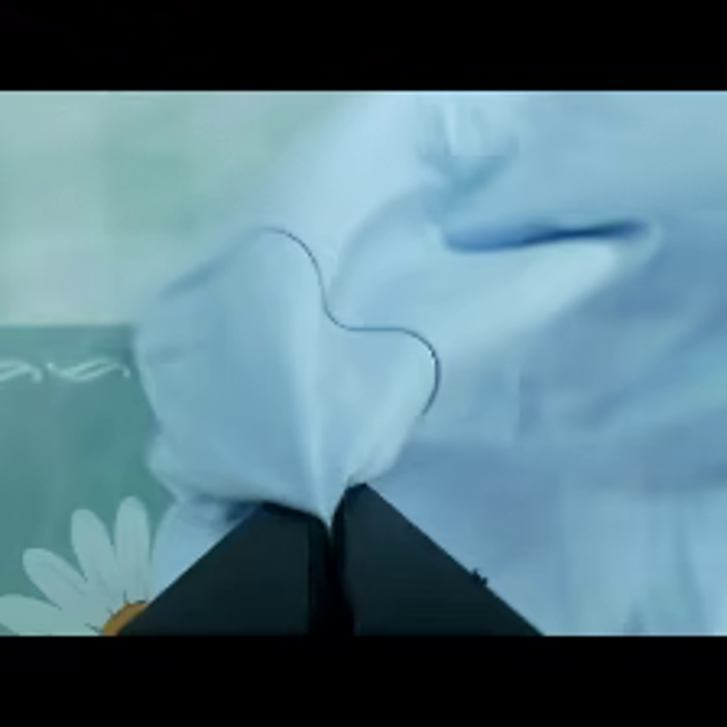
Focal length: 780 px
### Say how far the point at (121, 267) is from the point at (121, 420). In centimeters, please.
Measured point to point, the point at (121, 267) and the point at (121, 420) are 6.3 centimeters apart.

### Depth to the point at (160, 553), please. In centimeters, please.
Looking through the camera, the point at (160, 553) is about 30.9 centimeters away.

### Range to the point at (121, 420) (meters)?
The camera sees the point at (121, 420) at a depth of 0.311 meters.

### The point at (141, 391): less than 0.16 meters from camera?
No

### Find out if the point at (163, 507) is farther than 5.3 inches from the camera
Yes

